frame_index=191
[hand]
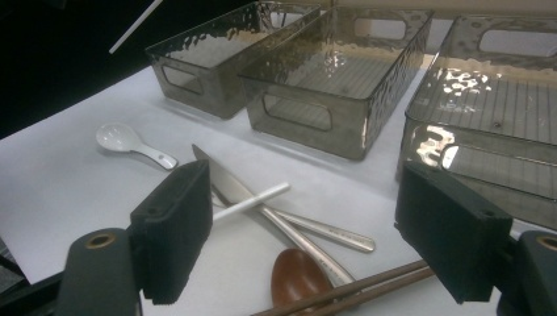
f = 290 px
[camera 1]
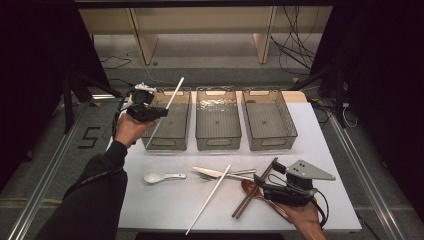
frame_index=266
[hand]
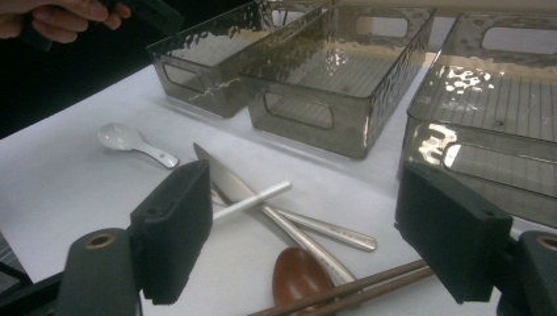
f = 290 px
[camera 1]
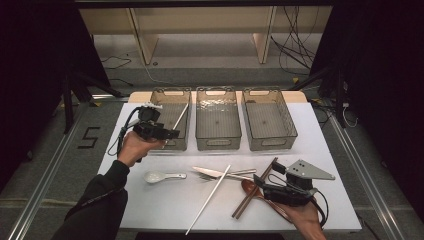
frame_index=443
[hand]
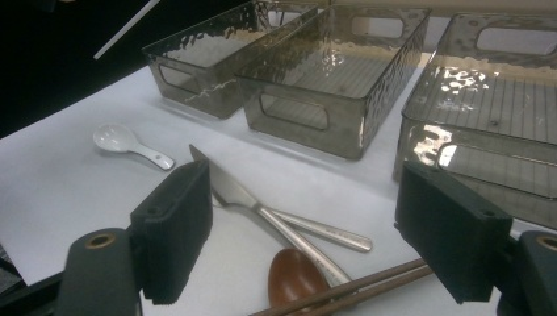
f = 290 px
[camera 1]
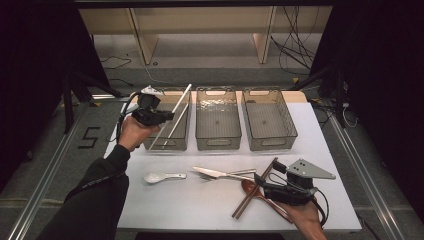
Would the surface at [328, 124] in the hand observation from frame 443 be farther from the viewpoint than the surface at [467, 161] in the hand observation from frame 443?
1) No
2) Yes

2

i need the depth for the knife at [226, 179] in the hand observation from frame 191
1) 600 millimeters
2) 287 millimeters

2

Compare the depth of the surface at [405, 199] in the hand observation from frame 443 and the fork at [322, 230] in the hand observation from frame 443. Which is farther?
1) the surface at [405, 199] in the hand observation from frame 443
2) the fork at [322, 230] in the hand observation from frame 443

2

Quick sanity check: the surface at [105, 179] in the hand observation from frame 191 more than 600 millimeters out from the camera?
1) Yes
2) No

2

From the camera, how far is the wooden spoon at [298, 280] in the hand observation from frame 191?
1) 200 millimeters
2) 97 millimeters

1

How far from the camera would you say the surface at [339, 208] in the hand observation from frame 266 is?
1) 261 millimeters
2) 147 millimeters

1

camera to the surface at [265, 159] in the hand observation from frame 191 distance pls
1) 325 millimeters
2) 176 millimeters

1

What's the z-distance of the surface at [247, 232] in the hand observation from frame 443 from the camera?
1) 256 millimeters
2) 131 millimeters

1

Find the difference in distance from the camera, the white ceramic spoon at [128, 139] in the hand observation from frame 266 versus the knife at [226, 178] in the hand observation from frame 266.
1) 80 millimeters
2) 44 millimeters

1

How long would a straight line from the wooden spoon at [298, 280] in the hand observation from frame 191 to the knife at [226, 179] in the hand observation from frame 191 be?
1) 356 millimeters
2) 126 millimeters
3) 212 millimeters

2

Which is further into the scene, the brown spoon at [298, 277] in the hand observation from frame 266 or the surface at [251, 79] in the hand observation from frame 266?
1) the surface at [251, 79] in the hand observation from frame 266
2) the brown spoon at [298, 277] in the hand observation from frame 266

1

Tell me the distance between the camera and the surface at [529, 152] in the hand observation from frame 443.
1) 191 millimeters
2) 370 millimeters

1

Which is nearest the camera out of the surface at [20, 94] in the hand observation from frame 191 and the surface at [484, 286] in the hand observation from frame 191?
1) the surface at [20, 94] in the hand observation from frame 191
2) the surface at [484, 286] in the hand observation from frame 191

2

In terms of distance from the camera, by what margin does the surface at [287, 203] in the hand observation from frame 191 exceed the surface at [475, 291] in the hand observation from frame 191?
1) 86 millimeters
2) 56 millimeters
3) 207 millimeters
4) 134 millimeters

3

